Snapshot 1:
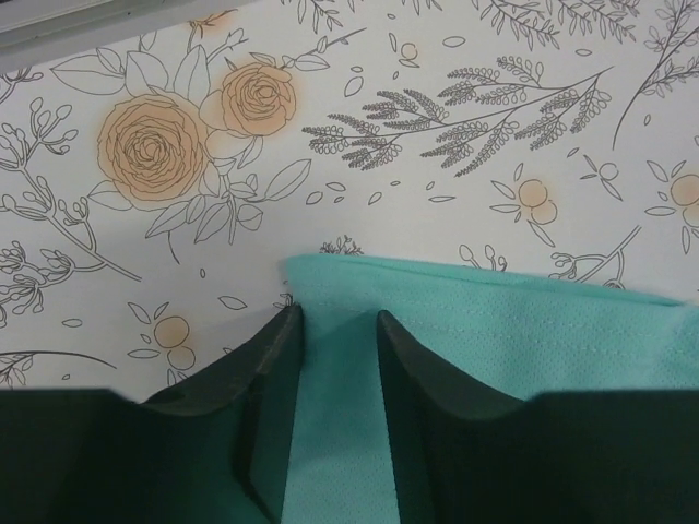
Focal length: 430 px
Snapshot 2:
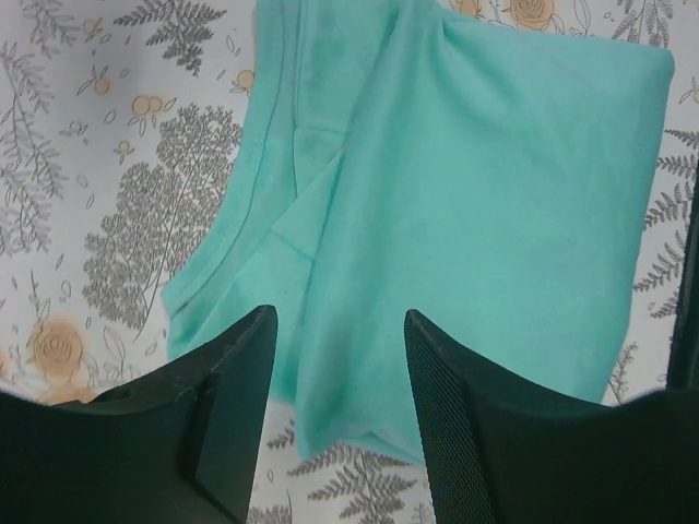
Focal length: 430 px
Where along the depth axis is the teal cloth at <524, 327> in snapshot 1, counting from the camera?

15.2 centimeters

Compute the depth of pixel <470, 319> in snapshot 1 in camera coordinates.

15.1 centimeters

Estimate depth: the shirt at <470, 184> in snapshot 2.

21.5 centimeters

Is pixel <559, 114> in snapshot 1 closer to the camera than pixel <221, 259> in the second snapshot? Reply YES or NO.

YES

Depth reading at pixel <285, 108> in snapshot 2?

23.9 centimeters

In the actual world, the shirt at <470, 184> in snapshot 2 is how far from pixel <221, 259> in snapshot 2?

13.2 centimeters

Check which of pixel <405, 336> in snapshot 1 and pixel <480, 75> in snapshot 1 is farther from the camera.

Pixel <480, 75> in snapshot 1

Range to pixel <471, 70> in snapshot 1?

15.2 centimeters

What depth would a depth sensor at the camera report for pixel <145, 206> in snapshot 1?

15.1 centimeters

